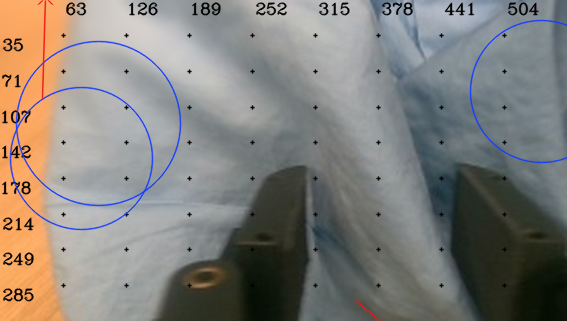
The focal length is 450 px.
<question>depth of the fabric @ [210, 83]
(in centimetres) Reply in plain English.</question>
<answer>12.0 centimeters from the camera.</answer>
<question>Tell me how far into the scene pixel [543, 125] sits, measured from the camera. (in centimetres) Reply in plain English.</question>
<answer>That's 9.1 centimeters.</answer>
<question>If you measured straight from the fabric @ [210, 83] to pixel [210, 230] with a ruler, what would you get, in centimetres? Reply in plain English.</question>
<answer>About 3.9 centimeters, straight-line.</answer>
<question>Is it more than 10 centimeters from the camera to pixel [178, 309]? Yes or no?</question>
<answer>no</answer>
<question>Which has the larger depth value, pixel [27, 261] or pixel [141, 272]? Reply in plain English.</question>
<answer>Pixel [27, 261], by depth.</answer>
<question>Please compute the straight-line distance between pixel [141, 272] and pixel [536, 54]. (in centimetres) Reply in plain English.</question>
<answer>My estimate is 10.7 centimeters.</answer>
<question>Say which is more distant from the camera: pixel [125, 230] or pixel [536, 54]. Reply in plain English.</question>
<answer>I think pixel [125, 230].</answer>
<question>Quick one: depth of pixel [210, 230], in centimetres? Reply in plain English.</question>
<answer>12.2 centimeters.</answer>
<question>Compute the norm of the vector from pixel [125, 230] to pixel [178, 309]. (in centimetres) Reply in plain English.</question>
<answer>roughly 6.8 centimeters</answer>
